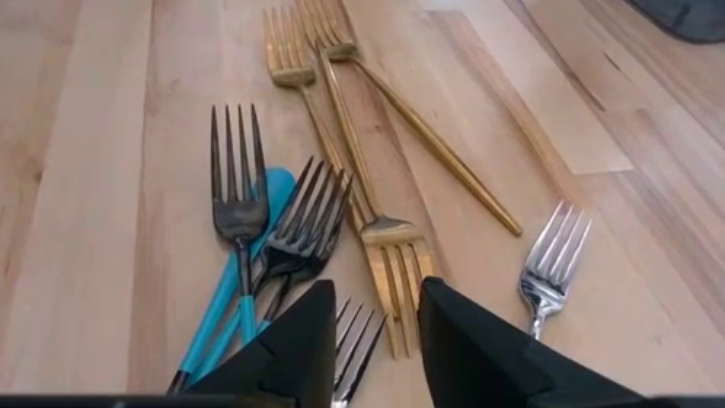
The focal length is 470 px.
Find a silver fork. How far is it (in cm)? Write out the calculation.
Pixel: (552, 261)
Edge pixels: (526, 262), (571, 278)
Size in the image = sqrt((571 - 526)^2 + (278 - 262)^2) = 48 px
Actual size ≈ 2.2 cm
Distance from the camera = focal length * actual size / size in the image = 470 * 2.2 / 48 = 21.5 cm
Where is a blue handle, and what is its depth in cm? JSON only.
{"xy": [280, 181], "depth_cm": 23.3}
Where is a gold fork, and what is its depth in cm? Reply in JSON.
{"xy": [342, 51], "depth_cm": 31.1}
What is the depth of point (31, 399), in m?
0.035
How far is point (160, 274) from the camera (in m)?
0.200
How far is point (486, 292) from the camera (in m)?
0.211
